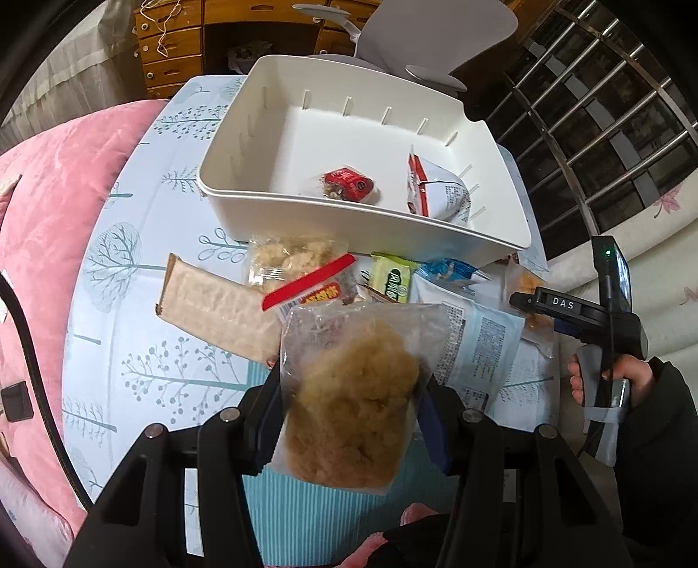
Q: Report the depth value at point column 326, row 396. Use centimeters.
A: Point column 326, row 396 sits about 9.4 cm away.
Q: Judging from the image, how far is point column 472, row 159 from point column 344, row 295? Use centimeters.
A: That's roughly 28.3 cm.
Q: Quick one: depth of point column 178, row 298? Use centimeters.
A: It's 19.0 cm away.
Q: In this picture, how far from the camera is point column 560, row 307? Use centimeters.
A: The camera is 19.3 cm from point column 560, row 307.
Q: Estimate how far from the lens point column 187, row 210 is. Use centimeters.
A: It's 23.7 cm away.
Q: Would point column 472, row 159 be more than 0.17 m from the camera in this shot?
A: yes
